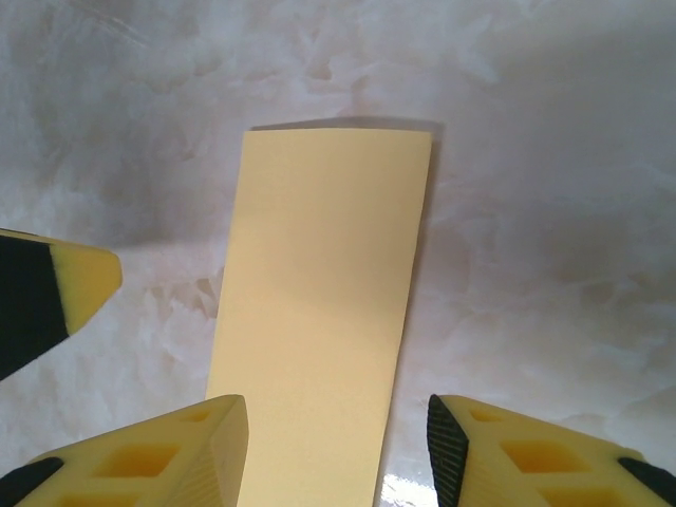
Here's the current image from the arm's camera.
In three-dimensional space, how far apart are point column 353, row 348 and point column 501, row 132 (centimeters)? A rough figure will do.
10
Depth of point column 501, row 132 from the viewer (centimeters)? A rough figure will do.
14
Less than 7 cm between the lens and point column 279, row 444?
No.
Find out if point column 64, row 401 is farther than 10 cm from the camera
Yes.
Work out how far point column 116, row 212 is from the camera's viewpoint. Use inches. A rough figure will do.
10
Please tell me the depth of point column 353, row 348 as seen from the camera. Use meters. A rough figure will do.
0.17
